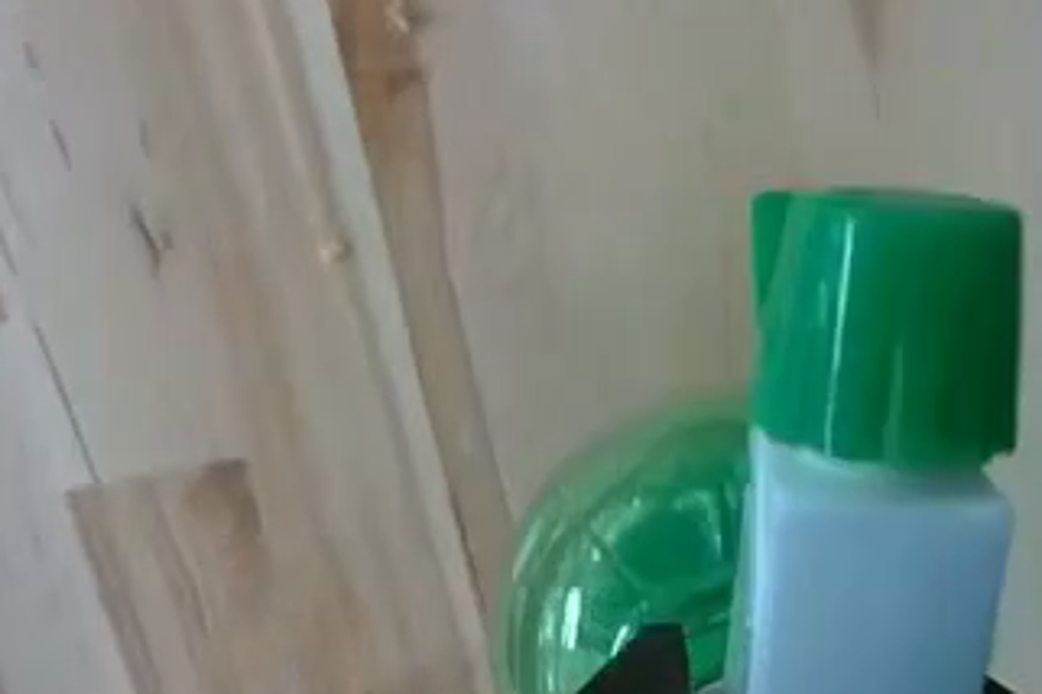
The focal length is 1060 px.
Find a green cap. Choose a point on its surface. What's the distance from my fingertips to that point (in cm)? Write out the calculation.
Where the fingertips would meet: at (773, 688), depth ≈ 11.0 cm
Green cap: at (887, 267), depth ≈ 6.2 cm
Ahead = object depth - fingertip depth = 6.2 - 11.0 = -4.8 cm
Right of the fingertips ≈ 0.2 cm
Down from the fingertips ≈ -3.3 cm
Straight-line distance = √(ahead² + right² + down²) = √((-4.8)² + 0.2² + (-3.3)²) = 5.8 cm
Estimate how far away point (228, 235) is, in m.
0.222
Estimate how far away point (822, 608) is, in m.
0.067
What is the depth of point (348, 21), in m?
0.210
